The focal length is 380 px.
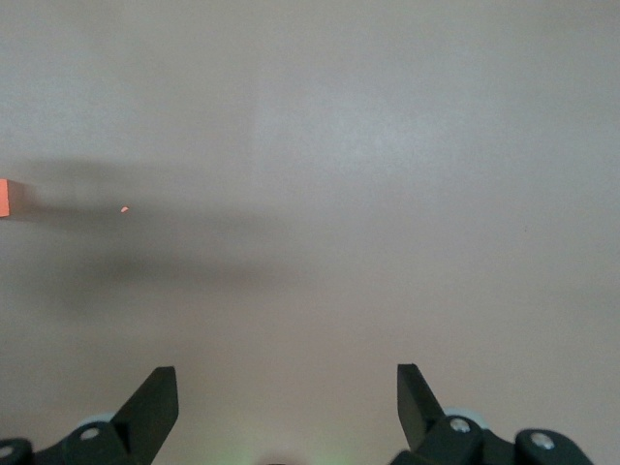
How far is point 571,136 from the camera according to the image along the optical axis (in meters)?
0.608

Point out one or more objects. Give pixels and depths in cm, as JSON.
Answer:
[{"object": "orange block", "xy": [5, 199], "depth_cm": 60.7}]

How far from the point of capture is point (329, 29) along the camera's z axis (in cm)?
57.4

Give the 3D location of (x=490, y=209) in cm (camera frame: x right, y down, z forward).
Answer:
(30.0, -4.1, 62.9)

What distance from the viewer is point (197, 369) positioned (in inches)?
26.63

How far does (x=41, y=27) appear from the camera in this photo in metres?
0.569

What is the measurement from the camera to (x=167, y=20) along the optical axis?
569mm

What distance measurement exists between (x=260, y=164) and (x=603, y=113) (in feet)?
1.845

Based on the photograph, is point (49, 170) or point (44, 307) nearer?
point (49, 170)

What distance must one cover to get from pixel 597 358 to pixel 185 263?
0.763m

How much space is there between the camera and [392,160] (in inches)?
24.11

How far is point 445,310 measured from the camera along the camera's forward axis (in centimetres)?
66.2

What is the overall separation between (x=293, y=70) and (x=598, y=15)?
478mm

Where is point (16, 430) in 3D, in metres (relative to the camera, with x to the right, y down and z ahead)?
(-0.549, 0.366, 0.693)

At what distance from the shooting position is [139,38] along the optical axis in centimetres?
57.3

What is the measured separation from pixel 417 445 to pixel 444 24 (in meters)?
0.639

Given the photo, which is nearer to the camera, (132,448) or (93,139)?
(132,448)

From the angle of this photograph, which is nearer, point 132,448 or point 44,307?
point 132,448
